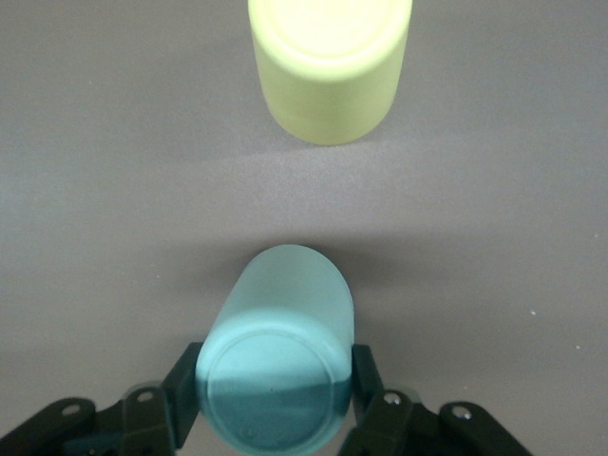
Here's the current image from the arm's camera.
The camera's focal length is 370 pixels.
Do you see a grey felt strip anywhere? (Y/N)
N

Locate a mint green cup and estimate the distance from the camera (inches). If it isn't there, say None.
(277, 367), 5 inches

